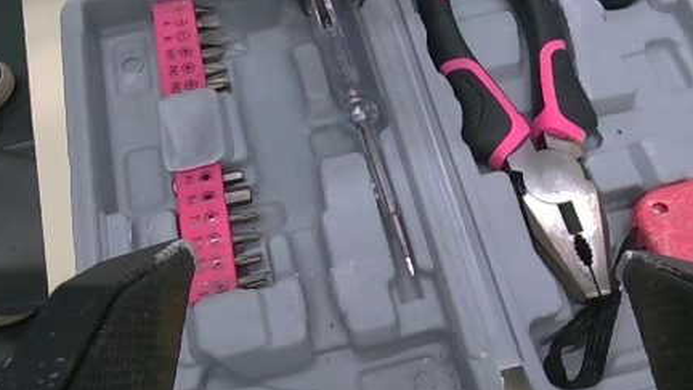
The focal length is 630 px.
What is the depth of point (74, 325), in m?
0.068
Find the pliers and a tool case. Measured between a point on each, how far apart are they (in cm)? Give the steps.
Pliers: pixel (539, 151), depth ~ 21.6 cm
Tool case: pixel (350, 369), depth ~ 19.7 cm
Gap in the image plane ~ 9.6 cm
Depth gap = 21.6 - 19.7 = 1.9 cm
Straight-line distance = sqrt(gap in the image plane**2 + depth gap**2) = sqrt(9.6**2 + 1.9**2) = 9.8 cm
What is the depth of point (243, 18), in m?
0.253
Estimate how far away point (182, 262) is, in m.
0.098
